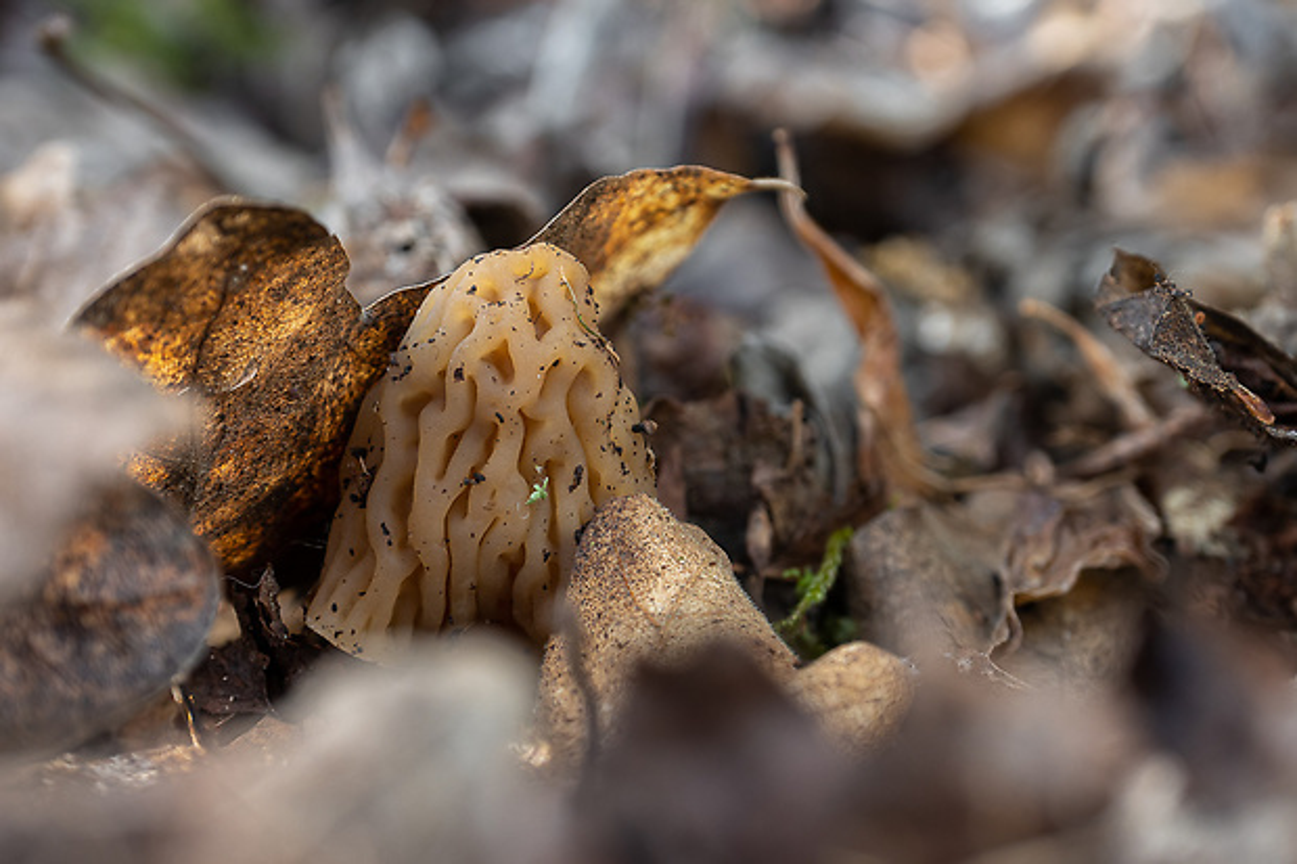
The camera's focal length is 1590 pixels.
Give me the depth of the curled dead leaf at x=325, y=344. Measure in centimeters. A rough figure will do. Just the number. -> 13
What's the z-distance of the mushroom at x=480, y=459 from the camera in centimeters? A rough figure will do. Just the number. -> 13
